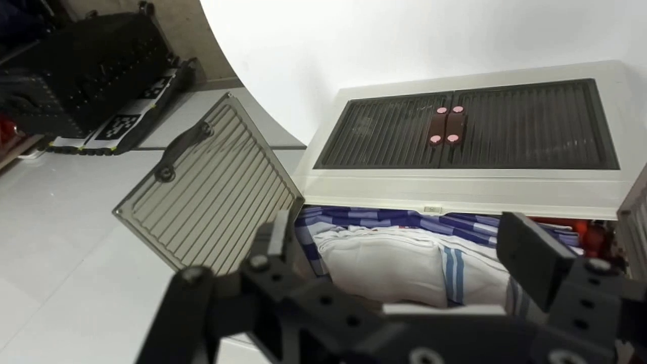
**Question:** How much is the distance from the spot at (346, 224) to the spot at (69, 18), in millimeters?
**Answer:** 2067 mm

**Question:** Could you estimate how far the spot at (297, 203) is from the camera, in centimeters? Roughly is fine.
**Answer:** 55 cm

